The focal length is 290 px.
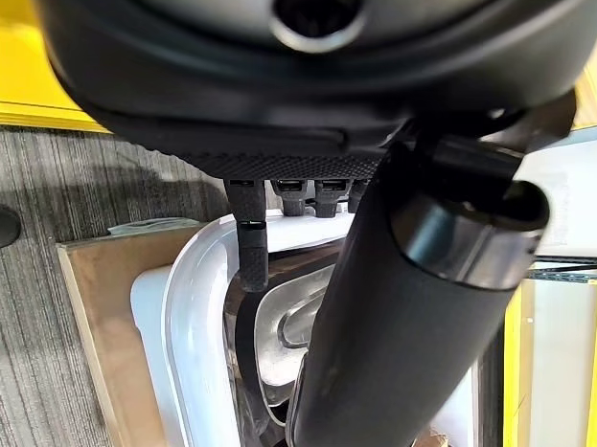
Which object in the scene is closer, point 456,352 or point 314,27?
point 314,27

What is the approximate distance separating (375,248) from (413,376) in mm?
35

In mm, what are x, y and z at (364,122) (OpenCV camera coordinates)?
(13, -19, 55)

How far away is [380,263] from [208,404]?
16.8 cm

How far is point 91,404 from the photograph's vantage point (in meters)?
0.51

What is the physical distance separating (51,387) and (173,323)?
498 mm

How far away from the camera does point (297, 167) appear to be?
0.08 meters

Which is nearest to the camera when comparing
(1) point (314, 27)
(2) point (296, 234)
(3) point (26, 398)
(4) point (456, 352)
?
(1) point (314, 27)

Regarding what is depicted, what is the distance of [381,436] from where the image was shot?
0.08 metres

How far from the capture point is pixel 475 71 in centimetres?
4.4

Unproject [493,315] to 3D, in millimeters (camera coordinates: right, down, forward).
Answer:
(44, 21, 62)

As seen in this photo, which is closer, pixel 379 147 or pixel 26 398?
pixel 379 147

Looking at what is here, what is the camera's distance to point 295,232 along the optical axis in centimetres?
20.0

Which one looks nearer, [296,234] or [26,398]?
[296,234]

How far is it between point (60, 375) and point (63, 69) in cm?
62.1

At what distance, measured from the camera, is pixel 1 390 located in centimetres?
43.9

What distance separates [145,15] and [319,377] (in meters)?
0.09

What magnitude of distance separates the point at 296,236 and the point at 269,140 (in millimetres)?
144

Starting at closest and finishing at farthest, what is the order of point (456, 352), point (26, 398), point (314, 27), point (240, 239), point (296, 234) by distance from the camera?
point (314, 27), point (456, 352), point (240, 239), point (296, 234), point (26, 398)

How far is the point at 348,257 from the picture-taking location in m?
0.07

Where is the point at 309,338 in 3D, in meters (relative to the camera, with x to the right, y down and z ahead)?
(0.009, 0.103, 0.255)

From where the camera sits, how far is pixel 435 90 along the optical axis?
48mm

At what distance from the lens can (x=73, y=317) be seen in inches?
19.63
